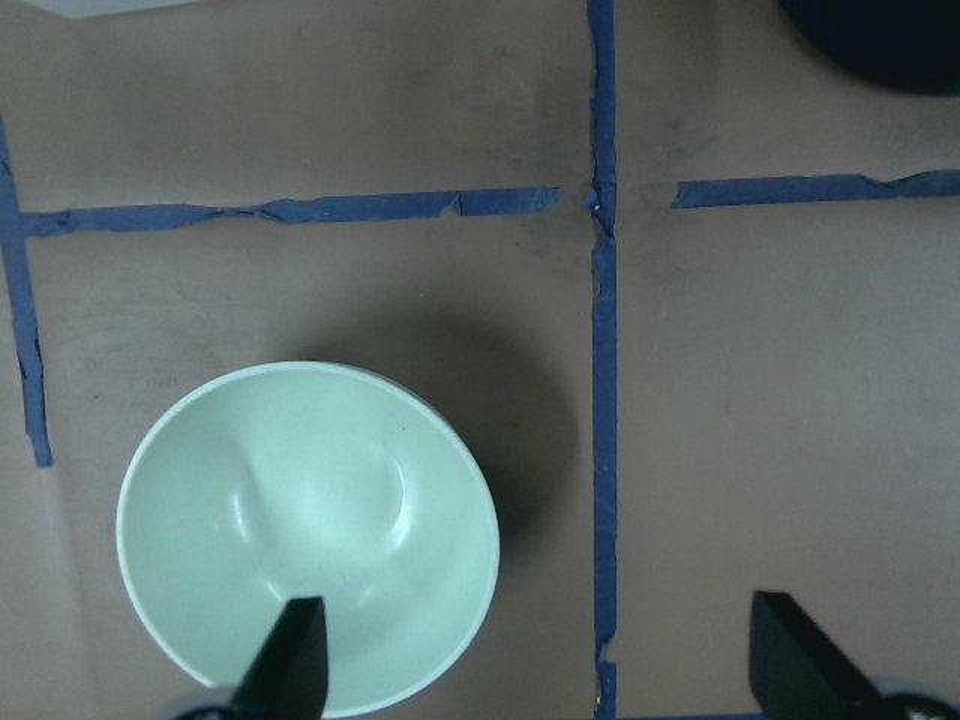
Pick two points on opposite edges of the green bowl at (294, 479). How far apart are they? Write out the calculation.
Real size ~ 13.3 cm
Edges: (123, 483), (493, 583)
Size in the image = sqrt((493 - 123)**2 + (583 - 483)**2) = 383 px
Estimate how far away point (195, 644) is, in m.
0.259
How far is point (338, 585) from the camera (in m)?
0.295
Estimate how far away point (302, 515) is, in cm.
29.4
